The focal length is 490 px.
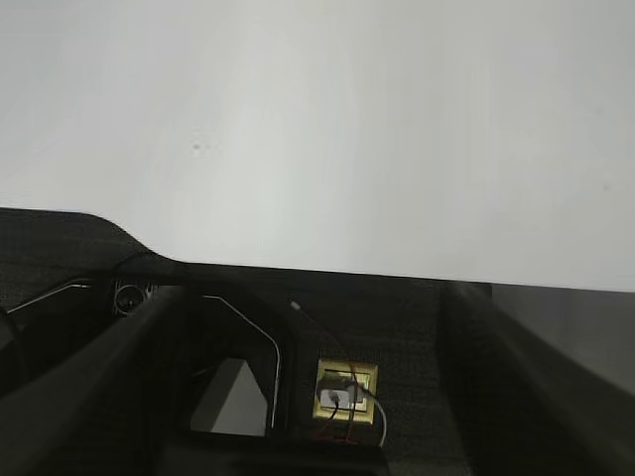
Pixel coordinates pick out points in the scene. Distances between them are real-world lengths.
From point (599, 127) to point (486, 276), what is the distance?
0.110m

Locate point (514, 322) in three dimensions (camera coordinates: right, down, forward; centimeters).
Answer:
(3.9, 2.0, 9.8)

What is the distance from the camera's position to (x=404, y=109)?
0.946 feet

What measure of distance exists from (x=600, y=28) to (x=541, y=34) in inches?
1.40

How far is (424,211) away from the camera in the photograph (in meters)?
0.287

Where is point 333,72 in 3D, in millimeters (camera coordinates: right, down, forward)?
(8, -87, 289)

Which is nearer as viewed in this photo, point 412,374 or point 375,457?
point 375,457

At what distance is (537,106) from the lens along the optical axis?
0.947 feet

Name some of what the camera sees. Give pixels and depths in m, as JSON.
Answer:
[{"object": "small brass-coloured plate", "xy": [347, 392], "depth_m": 0.928}]

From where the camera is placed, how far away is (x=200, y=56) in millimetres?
289

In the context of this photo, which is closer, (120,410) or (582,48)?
(120,410)

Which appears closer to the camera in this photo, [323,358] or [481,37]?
[481,37]

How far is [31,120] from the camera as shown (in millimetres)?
287

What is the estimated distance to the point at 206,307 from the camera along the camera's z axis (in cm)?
91.1

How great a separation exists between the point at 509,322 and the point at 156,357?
0.071 meters

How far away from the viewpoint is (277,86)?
0.288m

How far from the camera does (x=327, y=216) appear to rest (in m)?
0.287

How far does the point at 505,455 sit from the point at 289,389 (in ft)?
2.979
